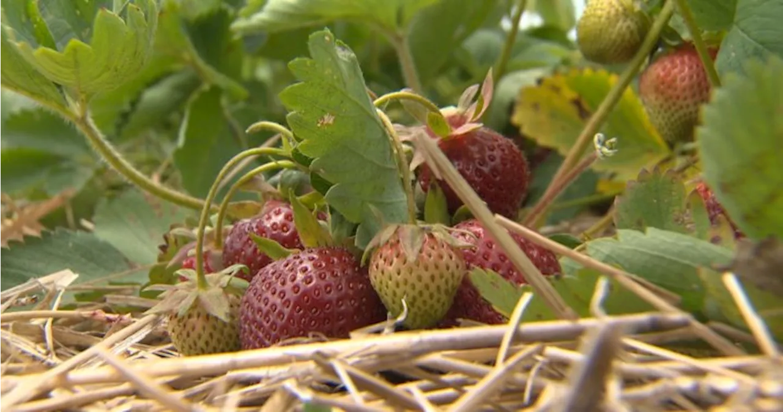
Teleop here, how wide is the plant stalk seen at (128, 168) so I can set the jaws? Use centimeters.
0.4 cm
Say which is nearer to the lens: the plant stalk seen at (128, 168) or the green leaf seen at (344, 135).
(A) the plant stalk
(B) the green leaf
B
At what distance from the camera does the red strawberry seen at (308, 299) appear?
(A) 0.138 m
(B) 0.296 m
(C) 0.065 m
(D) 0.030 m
B
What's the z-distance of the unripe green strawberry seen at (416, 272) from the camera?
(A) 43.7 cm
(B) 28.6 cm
B
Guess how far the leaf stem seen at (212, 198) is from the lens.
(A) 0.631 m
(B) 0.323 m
B
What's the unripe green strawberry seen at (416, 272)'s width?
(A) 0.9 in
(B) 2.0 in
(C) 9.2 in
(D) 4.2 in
A
